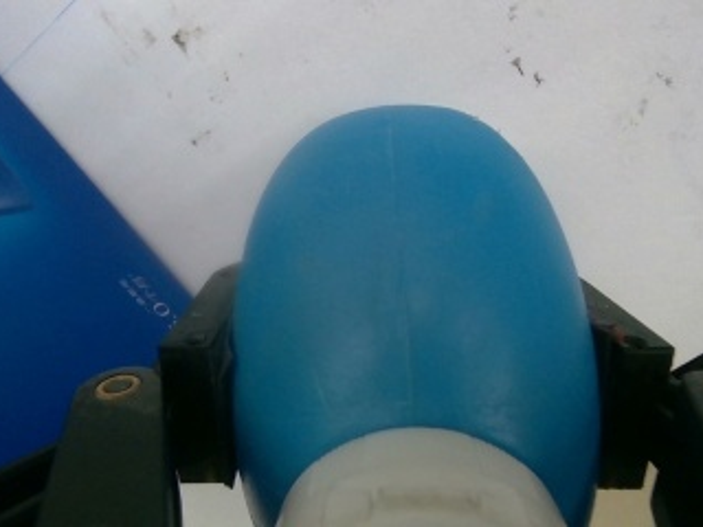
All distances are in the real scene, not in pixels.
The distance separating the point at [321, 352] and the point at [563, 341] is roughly 3.8 centimeters.
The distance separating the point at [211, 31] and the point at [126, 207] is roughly 9.0 centimeters.
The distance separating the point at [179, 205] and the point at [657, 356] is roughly 20.4 centimeters.
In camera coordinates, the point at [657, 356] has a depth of 7.4 centimeters.
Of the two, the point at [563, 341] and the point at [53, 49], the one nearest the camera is the point at [563, 341].
